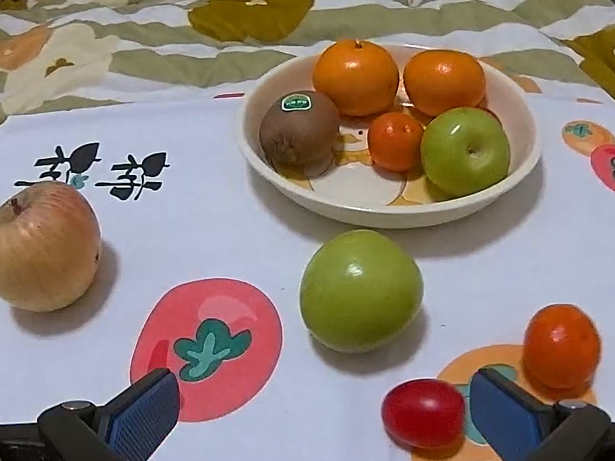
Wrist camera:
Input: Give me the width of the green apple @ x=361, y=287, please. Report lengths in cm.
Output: 5.4 cm, roughly.
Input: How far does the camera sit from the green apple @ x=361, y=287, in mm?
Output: It's about 220 mm away.
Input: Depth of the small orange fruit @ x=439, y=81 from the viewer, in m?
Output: Looks like 0.335 m.
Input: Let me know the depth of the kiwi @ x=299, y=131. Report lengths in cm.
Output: The depth is 30.6 cm.
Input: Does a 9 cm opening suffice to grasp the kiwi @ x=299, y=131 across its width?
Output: Yes.
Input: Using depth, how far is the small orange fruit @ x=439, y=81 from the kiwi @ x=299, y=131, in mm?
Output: That's roughly 107 mm.
